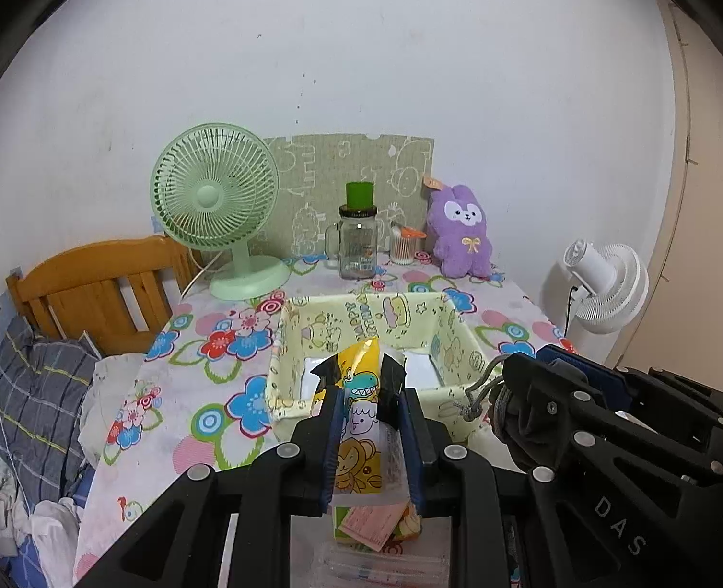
more distant: point (x=323, y=171) or point (x=538, y=414): point (x=323, y=171)
farther from viewpoint point (x=440, y=230) vs point (x=451, y=326): point (x=440, y=230)
farther from lens, point (x=414, y=441) or point (x=134, y=278): point (x=134, y=278)
